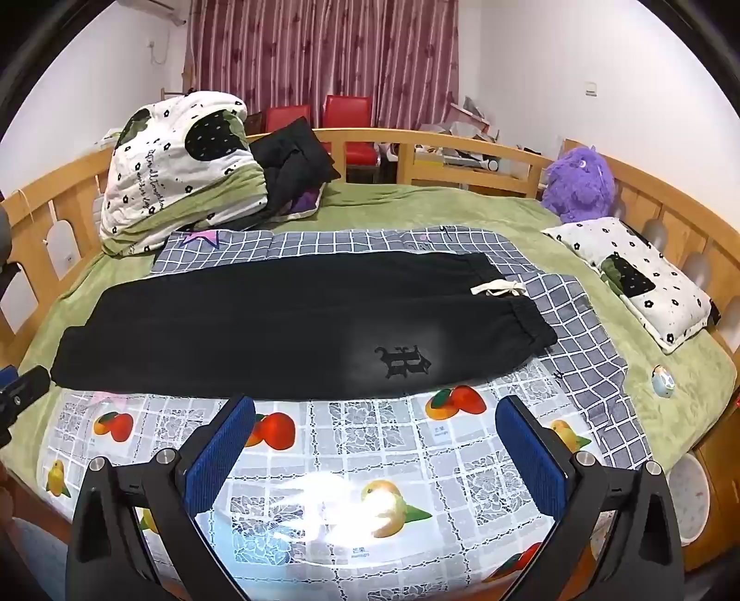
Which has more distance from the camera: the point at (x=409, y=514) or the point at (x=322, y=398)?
The point at (x=322, y=398)

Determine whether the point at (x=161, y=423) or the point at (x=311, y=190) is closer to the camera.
The point at (x=161, y=423)

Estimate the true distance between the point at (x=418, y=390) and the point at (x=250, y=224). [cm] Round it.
Approximately 63 centimeters

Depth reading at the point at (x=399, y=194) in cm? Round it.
Approximately 98 centimeters

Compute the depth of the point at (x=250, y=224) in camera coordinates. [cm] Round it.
Approximately 70 centimeters

